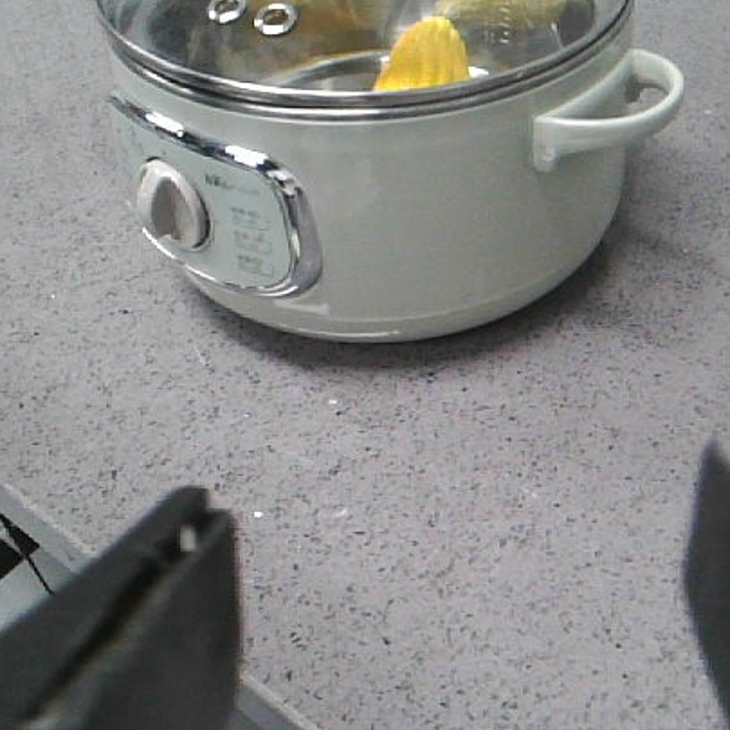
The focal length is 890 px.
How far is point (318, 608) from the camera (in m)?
0.326
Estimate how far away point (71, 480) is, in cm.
37.2
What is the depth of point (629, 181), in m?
0.519
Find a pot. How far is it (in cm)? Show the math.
Position in the image: (359, 213)
Edges: (112, 114), (675, 114)
Size in pixels = 675 − 112 = 563 px
Physical size ≈ 23.0 cm
Distance = focal length × physical size / size in pixels = 890 × 23.0 / 563 = 36.4 cm
